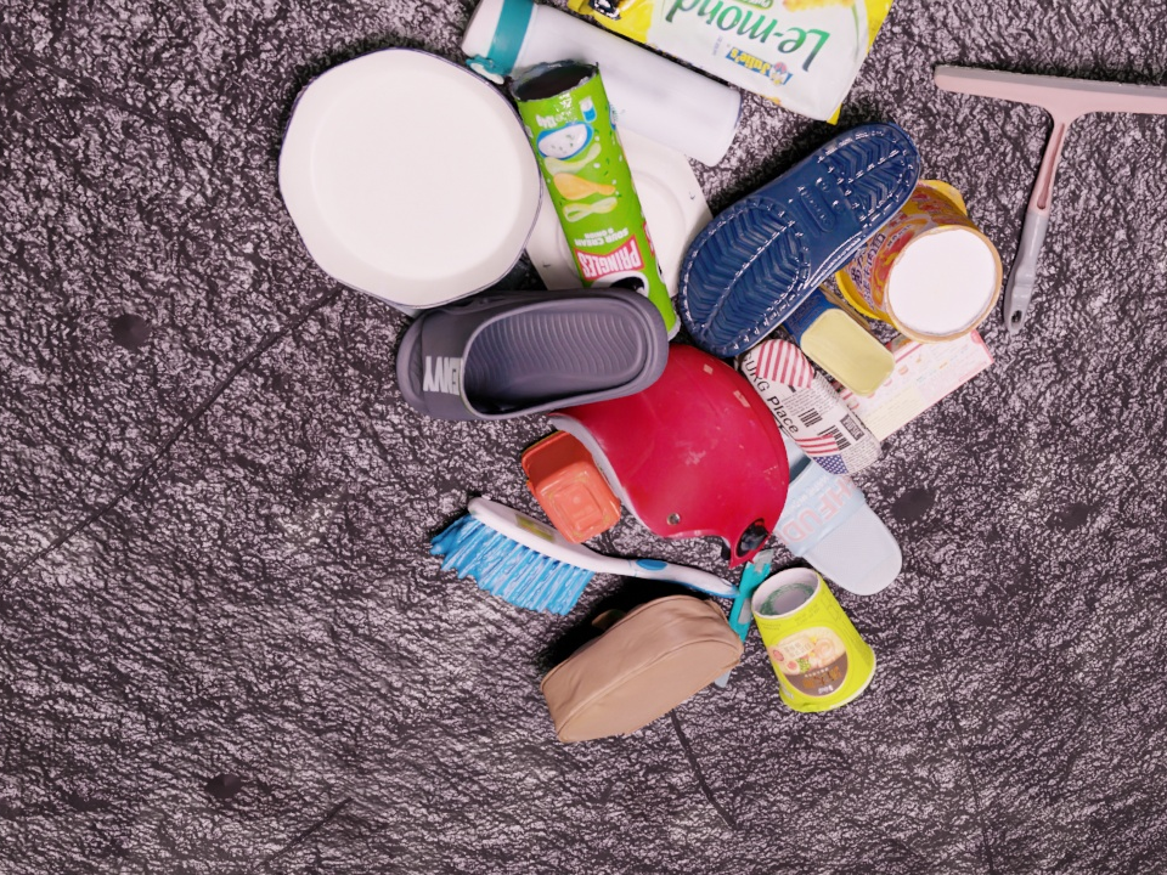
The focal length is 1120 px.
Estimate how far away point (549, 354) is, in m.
0.872
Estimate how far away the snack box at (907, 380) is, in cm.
110.7
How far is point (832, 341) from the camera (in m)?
1.012
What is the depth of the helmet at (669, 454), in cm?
99.9
